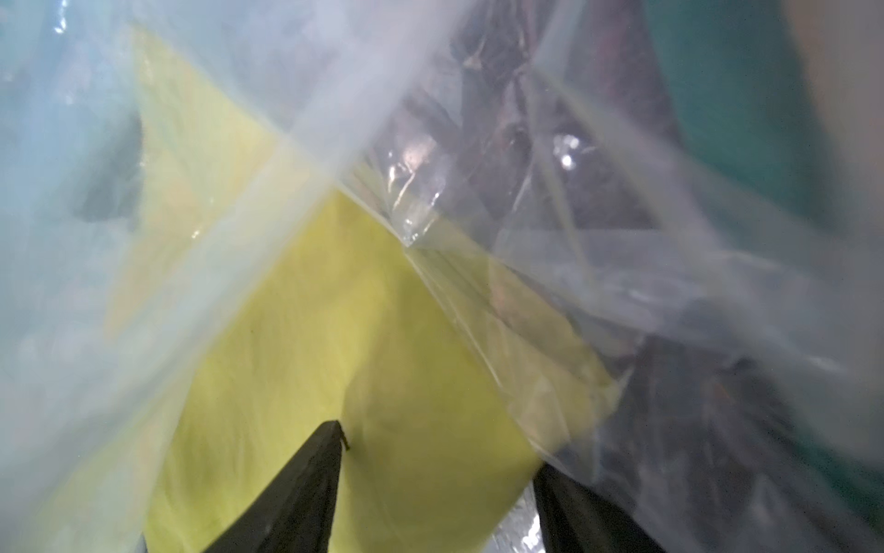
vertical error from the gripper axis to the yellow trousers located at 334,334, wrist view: up by 23 mm
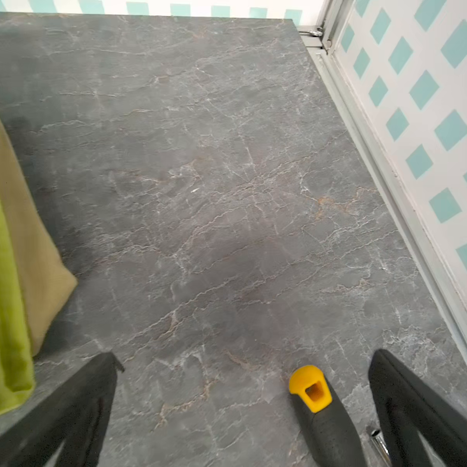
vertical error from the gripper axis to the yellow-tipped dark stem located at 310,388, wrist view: down by 80 mm
